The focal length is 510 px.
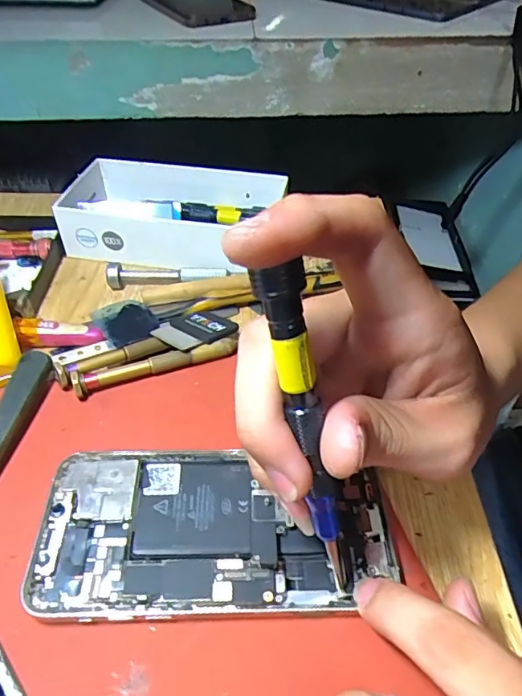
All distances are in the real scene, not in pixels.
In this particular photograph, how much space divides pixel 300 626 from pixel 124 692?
66mm

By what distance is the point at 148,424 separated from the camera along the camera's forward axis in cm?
26.0

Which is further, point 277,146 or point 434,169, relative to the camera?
point 434,169

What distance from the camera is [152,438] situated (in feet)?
0.833

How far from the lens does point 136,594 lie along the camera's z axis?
0.635ft

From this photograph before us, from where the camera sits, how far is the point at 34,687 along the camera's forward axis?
175 mm

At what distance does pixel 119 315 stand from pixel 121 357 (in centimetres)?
3.4

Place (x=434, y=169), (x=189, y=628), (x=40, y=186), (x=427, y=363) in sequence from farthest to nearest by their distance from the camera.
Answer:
(x=434, y=169), (x=40, y=186), (x=189, y=628), (x=427, y=363)

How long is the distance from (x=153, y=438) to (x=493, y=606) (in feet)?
0.546

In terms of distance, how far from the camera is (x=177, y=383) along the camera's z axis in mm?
277

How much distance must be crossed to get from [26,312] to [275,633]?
0.233 m

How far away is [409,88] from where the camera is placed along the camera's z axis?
1.680 ft

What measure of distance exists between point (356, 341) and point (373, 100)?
17.06 inches

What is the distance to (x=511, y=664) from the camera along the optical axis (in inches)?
5.39

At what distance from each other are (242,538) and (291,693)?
0.056 m

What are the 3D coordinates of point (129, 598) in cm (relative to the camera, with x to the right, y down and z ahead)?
(-5.0, 9.5, 19.2)

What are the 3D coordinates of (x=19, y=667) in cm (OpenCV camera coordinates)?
(-8.6, 11.3, 17.9)

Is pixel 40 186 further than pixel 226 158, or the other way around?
pixel 40 186

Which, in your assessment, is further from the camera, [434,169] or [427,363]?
[434,169]

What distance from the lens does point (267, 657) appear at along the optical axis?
185mm

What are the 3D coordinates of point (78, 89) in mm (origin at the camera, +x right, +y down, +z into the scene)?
(-178, -252, 494)

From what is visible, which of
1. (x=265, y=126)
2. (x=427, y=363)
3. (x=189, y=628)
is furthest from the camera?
(x=265, y=126)

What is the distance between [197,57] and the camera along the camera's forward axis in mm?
487
